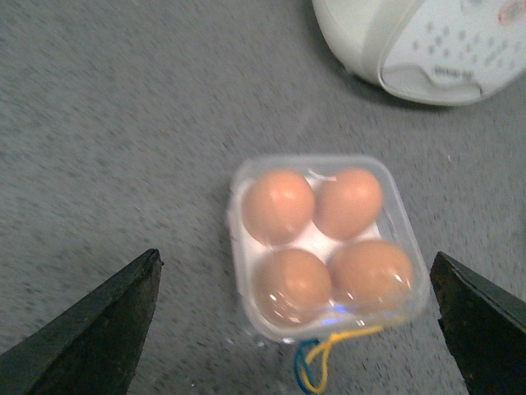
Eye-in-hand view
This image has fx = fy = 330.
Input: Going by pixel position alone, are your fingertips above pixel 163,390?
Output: Yes.
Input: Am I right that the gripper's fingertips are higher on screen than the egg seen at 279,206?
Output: No.
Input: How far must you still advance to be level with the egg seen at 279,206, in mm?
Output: About 70 millimetres, forward only.
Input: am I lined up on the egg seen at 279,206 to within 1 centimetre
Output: No
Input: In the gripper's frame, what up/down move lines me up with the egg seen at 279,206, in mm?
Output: It's 22 millimetres down.
